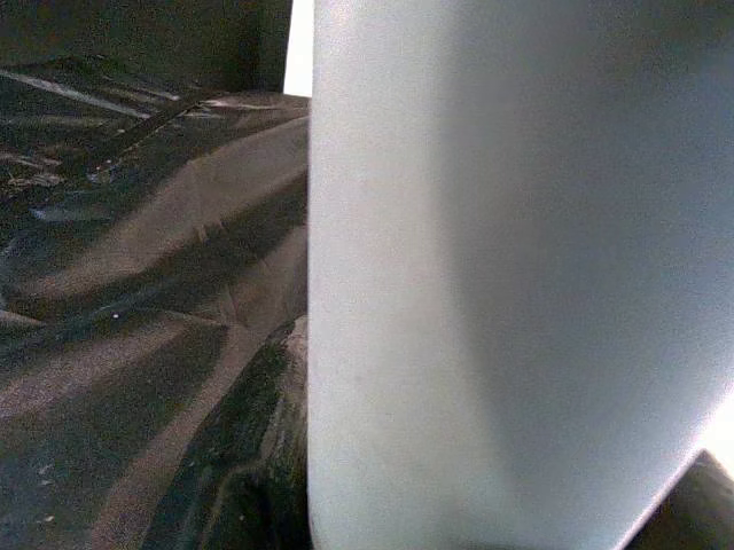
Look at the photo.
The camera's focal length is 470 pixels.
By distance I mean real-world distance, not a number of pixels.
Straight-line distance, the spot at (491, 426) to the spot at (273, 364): 1.4 in.
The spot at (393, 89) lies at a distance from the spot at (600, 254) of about 1.1 in.
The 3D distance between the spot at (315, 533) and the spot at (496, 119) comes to 2.2 in.
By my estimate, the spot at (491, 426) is 2.3 in from the camera.
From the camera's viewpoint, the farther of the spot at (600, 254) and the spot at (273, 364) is the spot at (273, 364).
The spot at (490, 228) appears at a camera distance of 2.0 in.
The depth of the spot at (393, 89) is 2.0 in.
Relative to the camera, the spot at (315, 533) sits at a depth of 2.4 in.
